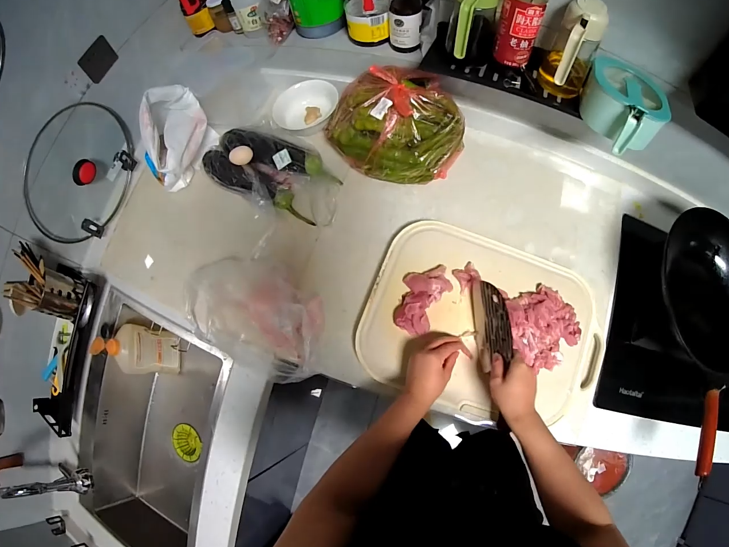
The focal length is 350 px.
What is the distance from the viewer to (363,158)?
0.663m

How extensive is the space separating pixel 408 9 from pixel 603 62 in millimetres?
371

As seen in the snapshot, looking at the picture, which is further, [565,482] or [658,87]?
[658,87]

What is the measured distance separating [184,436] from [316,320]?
25.32 inches

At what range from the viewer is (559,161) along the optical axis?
68.4cm

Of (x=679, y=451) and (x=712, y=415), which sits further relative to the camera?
(x=679, y=451)

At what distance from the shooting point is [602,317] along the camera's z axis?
0.573 metres

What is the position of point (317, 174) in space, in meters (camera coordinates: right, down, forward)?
(-0.100, -0.200, 0.698)

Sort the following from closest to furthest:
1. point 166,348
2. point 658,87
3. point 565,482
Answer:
1. point 565,482
2. point 658,87
3. point 166,348

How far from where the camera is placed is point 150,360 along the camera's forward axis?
2.526 ft

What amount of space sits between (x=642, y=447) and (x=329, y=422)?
1.154 meters

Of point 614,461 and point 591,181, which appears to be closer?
point 591,181

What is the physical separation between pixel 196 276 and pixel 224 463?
388 mm

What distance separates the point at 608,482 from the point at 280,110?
63.58 inches

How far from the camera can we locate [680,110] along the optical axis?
413 mm

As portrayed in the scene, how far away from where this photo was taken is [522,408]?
1.446ft

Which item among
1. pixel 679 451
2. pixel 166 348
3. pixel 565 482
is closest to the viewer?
pixel 565 482

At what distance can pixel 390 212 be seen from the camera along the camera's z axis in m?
0.688

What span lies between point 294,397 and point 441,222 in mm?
1169

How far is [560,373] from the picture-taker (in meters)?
0.537

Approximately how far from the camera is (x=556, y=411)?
52.7 cm

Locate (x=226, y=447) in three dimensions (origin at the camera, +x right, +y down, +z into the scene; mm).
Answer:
(-295, 343, 618)

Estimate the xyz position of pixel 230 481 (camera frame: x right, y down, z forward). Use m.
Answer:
(-0.292, 0.415, 0.594)
